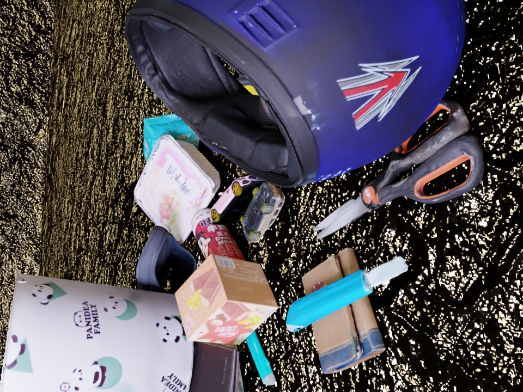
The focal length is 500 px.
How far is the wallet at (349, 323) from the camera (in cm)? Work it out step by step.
Edge pixels: (322, 262), (356, 365)
Real size ≈ 11.8 cm
Size in the image = √((356 − 322)² + (365 − 262)²) = 108 px
Depth = focal length × real size ÷ size in the image = 500 × 11.8 ÷ 108 = 54.6 cm
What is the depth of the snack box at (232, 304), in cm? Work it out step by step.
Edge pixels: (176, 300), (275, 300)
Real size ≈ 13.7 cm
Size in the image = 275 − 176 = 99 px
Depth = focal length × real size ÷ size in the image = 500 × 13.7 ÷ 99 = 69.2 cm
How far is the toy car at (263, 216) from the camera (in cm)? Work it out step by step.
Edge pixels: (274, 185), (247, 241)
Real size ≈ 8.6 cm
Size in the image = √((274 − 247)² + (241 − 185)²) = 62 px
Depth = focal length × real size ÷ size in the image = 500 × 8.6 ÷ 62 = 69.4 cm
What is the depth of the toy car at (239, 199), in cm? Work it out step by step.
Edge pixels: (249, 175), (219, 224)
Real size ≈ 8.5 cm
Size in the image = √((249 − 219)² + (224 − 175)²) = 57 px
Depth = focal length × real size ÷ size in the image = 500 × 8.5 ÷ 57 = 74.6 cm
